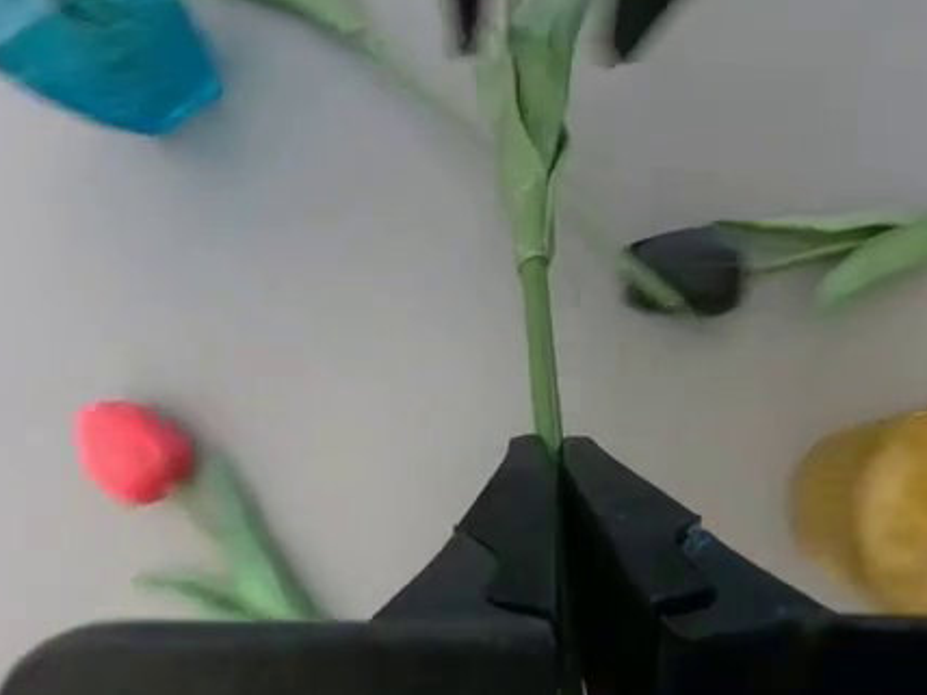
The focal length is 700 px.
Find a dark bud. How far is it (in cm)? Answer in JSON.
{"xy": [689, 256], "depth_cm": 26.1}
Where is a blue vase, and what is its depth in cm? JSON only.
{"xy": [79, 24], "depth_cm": 23.5}
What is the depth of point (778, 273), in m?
0.281
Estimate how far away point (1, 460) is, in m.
0.298
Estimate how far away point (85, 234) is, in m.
0.309
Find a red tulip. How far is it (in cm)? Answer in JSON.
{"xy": [133, 444], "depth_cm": 26.8}
